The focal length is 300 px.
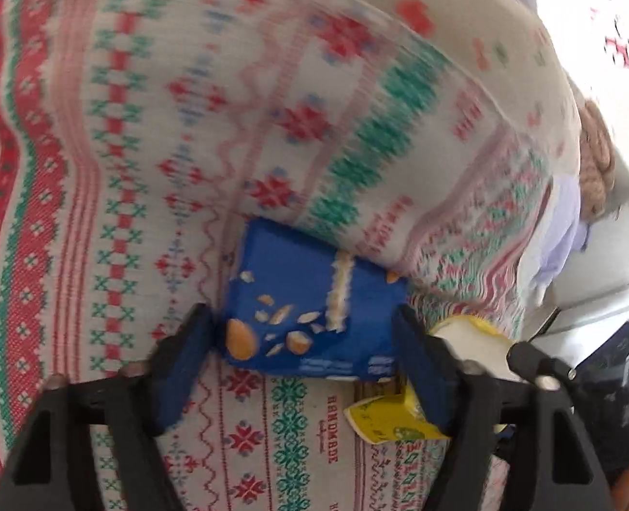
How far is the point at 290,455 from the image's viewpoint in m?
0.124

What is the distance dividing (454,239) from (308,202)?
82 mm

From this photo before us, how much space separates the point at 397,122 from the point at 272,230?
0.063 metres

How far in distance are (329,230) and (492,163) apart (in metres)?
0.073

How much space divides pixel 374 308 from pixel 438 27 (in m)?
0.116

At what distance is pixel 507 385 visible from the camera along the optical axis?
0.069 m

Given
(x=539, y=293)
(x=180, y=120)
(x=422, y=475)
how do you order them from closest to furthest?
1. (x=180, y=120)
2. (x=422, y=475)
3. (x=539, y=293)

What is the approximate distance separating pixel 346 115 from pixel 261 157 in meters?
0.029

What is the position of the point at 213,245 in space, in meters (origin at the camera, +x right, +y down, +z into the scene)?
(-0.046, -0.004, 0.129)

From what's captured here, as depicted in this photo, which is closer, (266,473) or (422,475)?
(266,473)

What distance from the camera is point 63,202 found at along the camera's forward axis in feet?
0.303

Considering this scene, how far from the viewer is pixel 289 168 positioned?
0.092 metres

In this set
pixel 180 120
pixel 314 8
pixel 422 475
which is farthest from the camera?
pixel 422 475

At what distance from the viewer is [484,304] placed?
0.205 metres

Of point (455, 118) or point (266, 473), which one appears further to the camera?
point (266, 473)

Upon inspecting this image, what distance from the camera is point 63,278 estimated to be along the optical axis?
0.088m

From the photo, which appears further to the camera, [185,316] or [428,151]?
[185,316]

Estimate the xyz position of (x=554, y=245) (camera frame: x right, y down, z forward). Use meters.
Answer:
(0.512, -0.009, 0.480)

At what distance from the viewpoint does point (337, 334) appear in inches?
4.86

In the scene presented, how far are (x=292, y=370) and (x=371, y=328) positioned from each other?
1.65 inches

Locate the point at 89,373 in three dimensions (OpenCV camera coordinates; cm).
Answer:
(-8.8, 4.9, 8.6)

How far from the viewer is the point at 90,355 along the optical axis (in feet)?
0.290

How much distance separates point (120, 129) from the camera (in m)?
0.073
